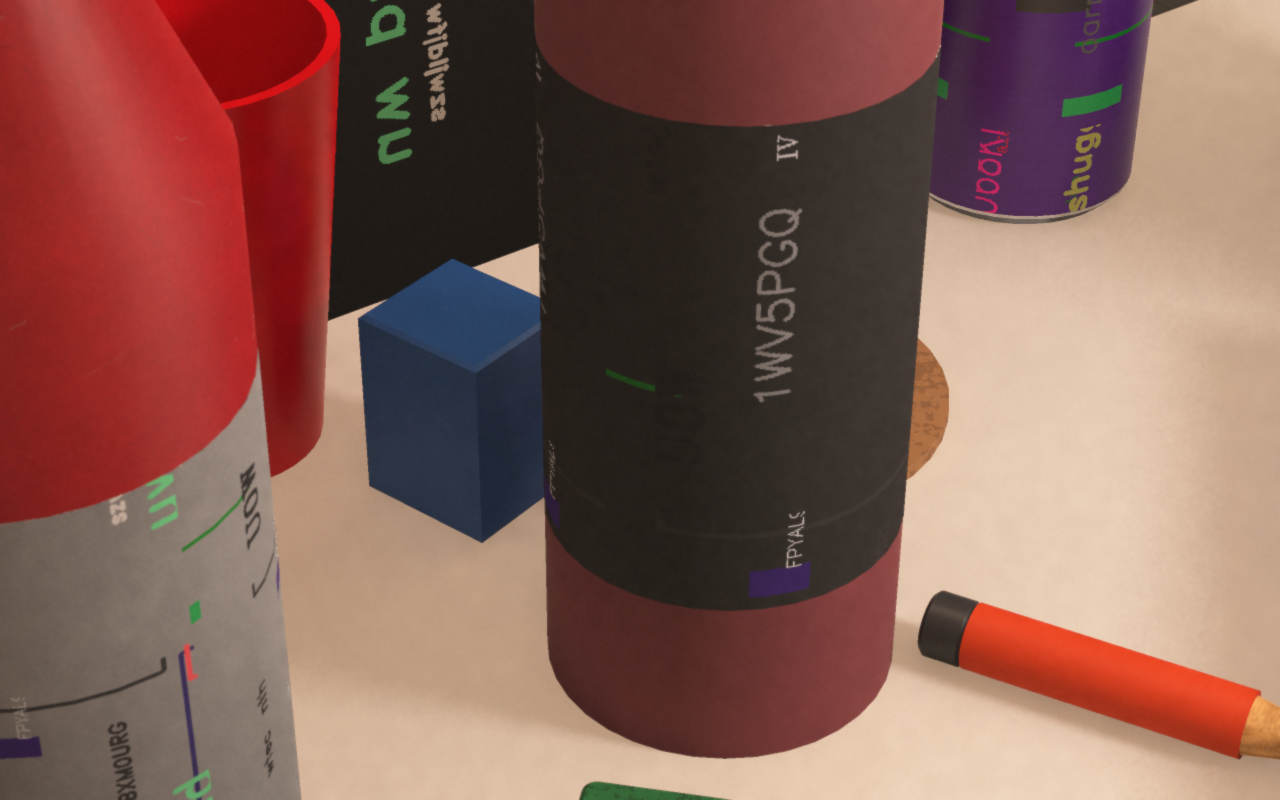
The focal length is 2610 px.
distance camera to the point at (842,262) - 47.9 cm
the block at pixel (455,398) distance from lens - 58.2 cm
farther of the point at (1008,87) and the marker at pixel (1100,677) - the point at (1008,87)
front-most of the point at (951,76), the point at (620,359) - the point at (620,359)
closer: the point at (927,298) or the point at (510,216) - the point at (927,298)
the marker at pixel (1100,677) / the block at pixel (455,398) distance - 15.4 cm
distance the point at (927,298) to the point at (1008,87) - 6.0 cm
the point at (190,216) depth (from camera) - 35.9 cm
